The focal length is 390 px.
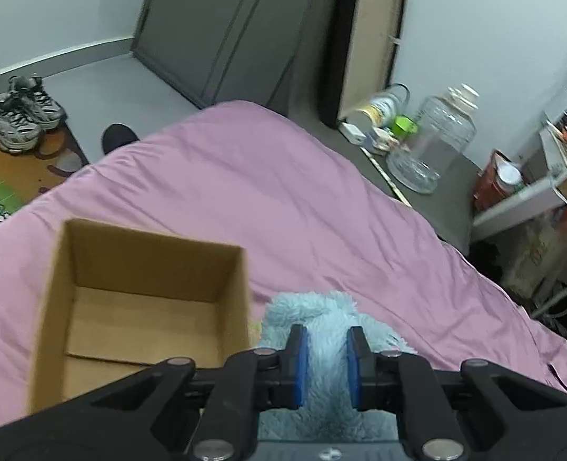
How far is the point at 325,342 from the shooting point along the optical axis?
0.132 m

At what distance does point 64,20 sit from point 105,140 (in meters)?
0.499

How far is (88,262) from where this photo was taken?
298 millimetres

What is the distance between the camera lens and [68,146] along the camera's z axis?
98.3cm

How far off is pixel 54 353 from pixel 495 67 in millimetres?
1016

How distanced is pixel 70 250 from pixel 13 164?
0.831m

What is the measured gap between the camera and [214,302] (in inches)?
14.08

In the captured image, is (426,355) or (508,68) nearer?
(426,355)

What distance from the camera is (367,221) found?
531mm

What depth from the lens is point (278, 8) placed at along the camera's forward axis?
1038 millimetres

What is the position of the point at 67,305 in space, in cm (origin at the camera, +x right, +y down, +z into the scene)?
(-18.1, 6.0, 28.7)

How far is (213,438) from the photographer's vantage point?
0.206 feet

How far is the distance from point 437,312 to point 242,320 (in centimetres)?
30.6

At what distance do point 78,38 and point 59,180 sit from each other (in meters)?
0.622

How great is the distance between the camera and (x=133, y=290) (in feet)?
1.094

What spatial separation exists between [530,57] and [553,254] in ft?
1.593

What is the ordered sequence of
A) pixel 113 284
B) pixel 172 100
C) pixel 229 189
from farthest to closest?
pixel 172 100 > pixel 229 189 > pixel 113 284

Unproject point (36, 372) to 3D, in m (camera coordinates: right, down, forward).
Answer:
(-0.154, 0.083, 0.193)

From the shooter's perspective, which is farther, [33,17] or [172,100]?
[172,100]

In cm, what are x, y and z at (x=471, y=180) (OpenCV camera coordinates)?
(45.2, -12.3, 86.6)

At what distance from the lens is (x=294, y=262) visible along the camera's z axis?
0.443 m

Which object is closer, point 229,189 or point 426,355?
point 426,355

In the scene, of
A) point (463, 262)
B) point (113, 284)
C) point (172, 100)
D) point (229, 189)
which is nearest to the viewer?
point (113, 284)
